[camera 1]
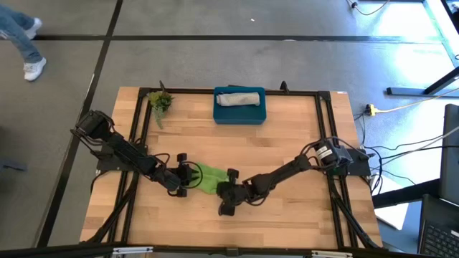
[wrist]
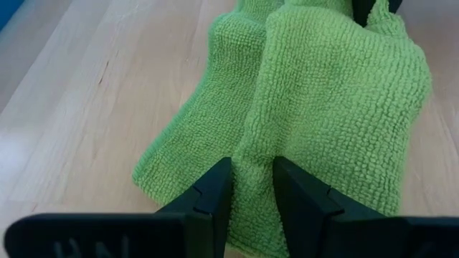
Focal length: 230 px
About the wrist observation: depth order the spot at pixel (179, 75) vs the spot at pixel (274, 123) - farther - The spot at pixel (179, 75)
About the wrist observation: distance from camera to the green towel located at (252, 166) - 105 mm
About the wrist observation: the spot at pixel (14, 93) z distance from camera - 161 mm
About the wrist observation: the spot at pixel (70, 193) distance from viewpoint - 117 mm
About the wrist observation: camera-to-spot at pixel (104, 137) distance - 129 mm
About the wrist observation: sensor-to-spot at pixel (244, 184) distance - 102 mm
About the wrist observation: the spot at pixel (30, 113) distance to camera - 148 mm
